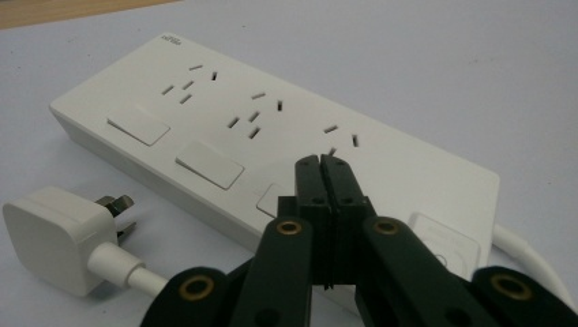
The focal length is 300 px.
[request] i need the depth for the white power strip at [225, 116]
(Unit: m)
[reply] About 0.152 m.
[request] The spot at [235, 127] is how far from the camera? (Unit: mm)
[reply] About 148 mm.
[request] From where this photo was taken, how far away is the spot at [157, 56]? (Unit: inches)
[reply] About 7.0 in.
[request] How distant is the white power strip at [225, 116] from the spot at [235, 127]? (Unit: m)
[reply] About 0.009 m.
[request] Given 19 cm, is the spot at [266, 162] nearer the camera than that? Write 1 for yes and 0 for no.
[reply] 1
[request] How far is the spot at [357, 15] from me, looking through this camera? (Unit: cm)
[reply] About 26.8 cm.
